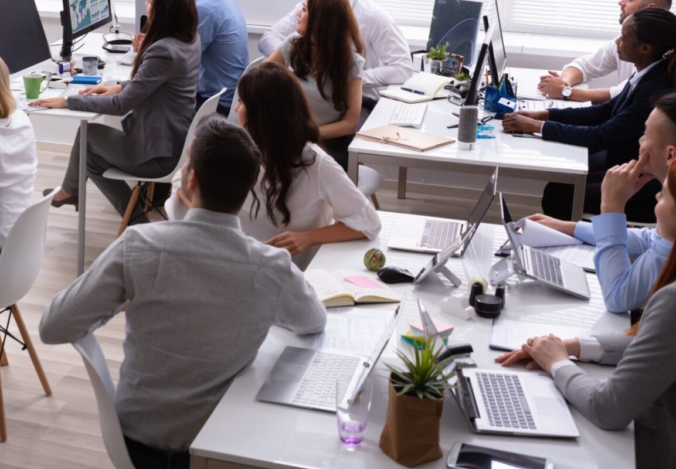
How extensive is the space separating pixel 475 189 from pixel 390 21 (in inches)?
52.6

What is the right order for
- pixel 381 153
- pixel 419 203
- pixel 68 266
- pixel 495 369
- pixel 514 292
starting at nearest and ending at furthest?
pixel 495 369 → pixel 514 292 → pixel 381 153 → pixel 68 266 → pixel 419 203

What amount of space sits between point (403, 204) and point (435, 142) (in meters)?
1.75

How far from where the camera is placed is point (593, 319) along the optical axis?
96.5 inches

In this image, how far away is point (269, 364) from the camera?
2138 millimetres

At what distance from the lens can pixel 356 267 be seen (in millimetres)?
2697

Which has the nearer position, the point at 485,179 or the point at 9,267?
the point at 9,267

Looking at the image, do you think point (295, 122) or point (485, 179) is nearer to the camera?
point (295, 122)

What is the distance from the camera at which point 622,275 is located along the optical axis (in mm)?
2459

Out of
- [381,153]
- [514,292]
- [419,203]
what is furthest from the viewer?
[419,203]

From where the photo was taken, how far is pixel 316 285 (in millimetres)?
2495

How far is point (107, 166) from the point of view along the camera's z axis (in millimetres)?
4479

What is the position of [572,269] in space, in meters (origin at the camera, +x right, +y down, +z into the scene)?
(0.70, 0.11, 2.74)

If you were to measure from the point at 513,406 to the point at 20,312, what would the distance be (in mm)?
2587

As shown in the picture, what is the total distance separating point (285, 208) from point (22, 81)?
2.35m

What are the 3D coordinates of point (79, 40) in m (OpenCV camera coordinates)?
(-1.59, -1.20, 5.65)

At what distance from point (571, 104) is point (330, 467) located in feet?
11.0

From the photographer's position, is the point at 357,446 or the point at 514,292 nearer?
the point at 357,446

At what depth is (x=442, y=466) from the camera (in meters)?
1.80

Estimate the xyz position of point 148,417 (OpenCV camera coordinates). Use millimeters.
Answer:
(-430, 413, 2090)

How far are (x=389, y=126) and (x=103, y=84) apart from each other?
4.97ft

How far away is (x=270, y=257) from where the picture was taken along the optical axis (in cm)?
203

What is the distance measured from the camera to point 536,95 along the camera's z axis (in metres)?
4.80
